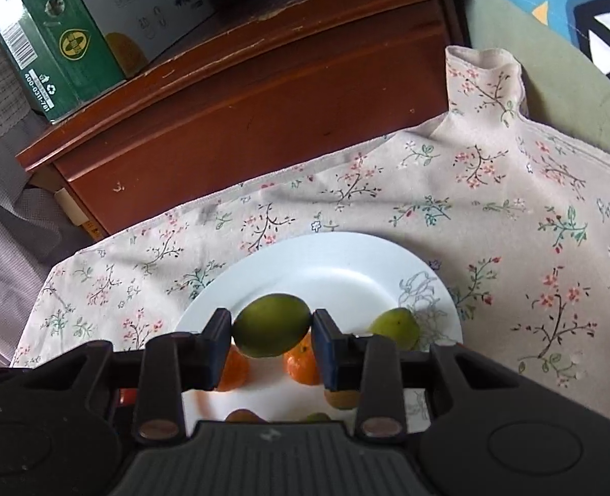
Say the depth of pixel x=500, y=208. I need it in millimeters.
Pixel x=500, y=208 sits about 257 mm away.

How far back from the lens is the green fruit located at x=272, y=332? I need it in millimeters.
The green fruit located at x=272, y=332 sits about 134 mm away.

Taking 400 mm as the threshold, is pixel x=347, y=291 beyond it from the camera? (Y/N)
N

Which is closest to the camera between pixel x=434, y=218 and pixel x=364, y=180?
It looks like pixel x=434, y=218 is nearer.

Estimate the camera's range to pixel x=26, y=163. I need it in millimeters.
I'd say 327 mm.

